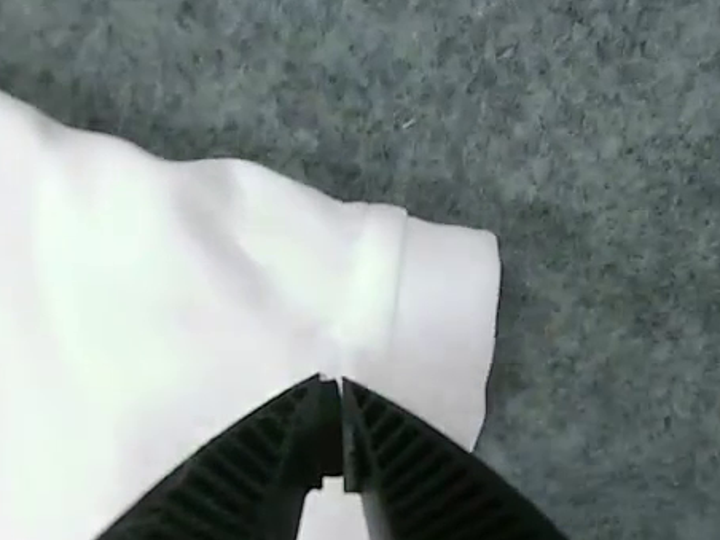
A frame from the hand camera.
Q: What's the camera's distance to the spot at pixel column 83, row 493?
A: about 17.6 cm
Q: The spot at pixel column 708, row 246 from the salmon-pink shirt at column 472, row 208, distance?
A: no salmon-pink shirt in view
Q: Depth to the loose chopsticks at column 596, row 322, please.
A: can't see any loose chopsticks
Q: Give the depth of the spot at pixel column 644, row 395 relative to the camera.
A: about 17.5 cm
Q: Locate a white shirt with one point.
A: column 105, row 313
